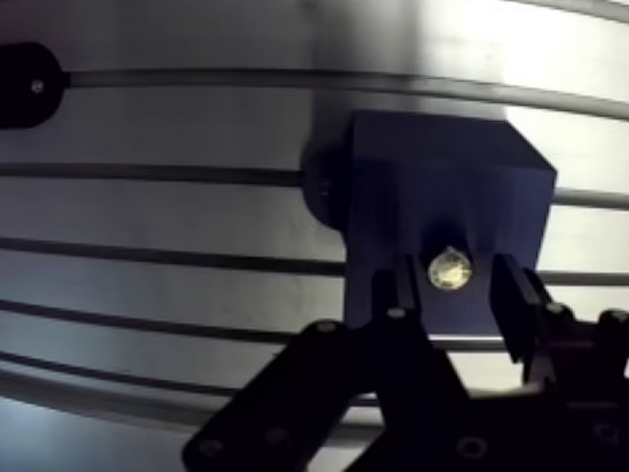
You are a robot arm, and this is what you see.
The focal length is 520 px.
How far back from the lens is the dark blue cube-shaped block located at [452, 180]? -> about 177 mm
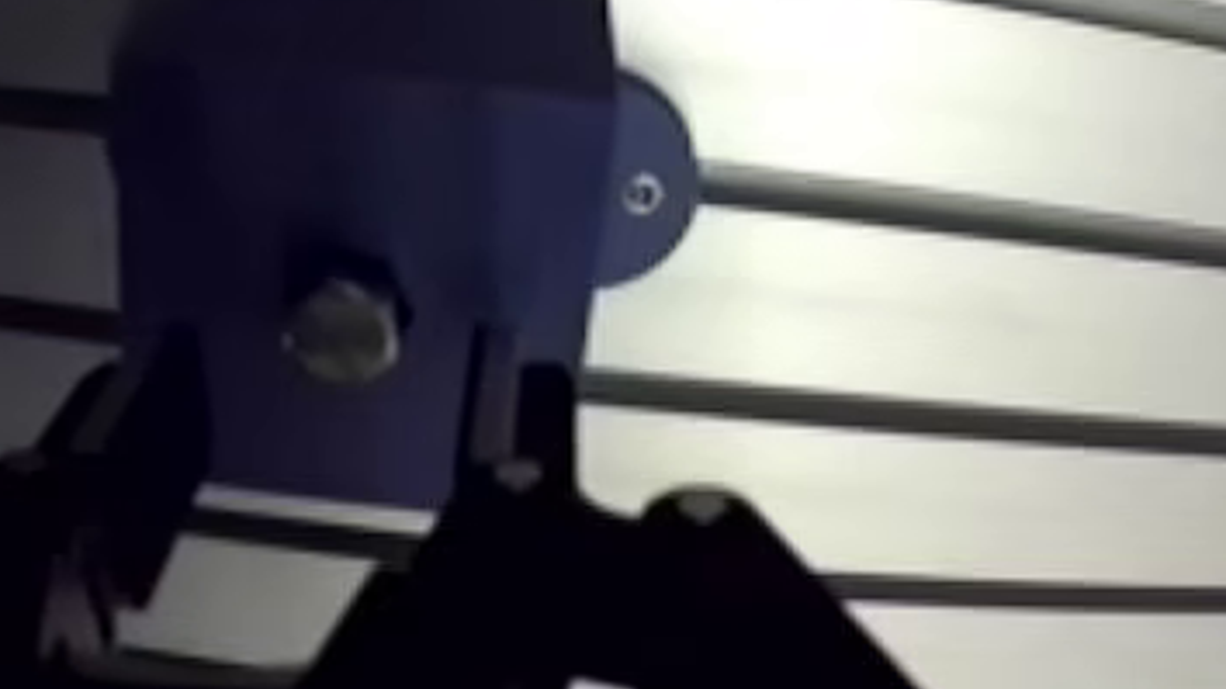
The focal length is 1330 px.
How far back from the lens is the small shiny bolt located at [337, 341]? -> about 194 mm
